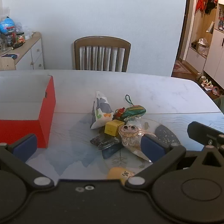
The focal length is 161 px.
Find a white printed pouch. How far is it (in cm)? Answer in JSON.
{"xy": [99, 110], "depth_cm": 43.2}
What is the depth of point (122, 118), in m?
0.49
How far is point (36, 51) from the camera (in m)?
1.18
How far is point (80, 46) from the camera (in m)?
1.23
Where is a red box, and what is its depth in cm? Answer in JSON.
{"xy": [7, 127], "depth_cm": 35.2}
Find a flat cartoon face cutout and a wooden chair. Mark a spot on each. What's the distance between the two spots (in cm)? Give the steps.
Flat cartoon face cutout: pixel (128, 134), depth ≈ 37.8 cm
Wooden chair: pixel (102, 52), depth ≈ 131.3 cm
Gap across the image ≈ 47.5 cm
Depth gap = 131.3 - 37.8 = 93.5 cm
Total distance = √(gap across the image² + depth gap²) = √(47.5² + 93.5²) = 104.9 cm
